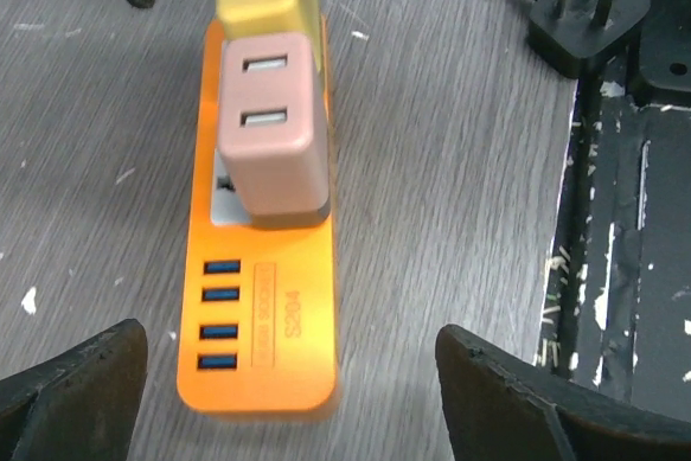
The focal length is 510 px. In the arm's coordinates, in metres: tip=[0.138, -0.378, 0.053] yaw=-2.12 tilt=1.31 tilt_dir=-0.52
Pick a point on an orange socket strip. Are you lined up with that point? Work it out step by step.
Orange socket strip: pixel (260, 332)
Where the gripper would land if lowered vertically: (293, 340)
Error right in the image ≈ -0.010 m
Error up in the image ≈ 0.003 m
Image right, in the arm's axes = (cos(yaw), sin(yaw)) = (cos(-2.12), sin(-2.12)) = (-0.522, -0.853)
Image up, in the arm's axes = (-sin(yaw), cos(yaw)) = (0.853, -0.522)
Move = error right × image right + error up × image up = -0.010 × (-0.522, -0.853) + 0.003 × (0.853, -0.522) = (0.008, 0.007) m
Goal = tip + move = (0.138, -0.378) + (0.008, 0.007) = (0.146, -0.371) m
Length of the move = √(0.008² + 0.007²) = 0.011 m
Lined up (within 0.02 m)? 0.011 < 0.02, so yes
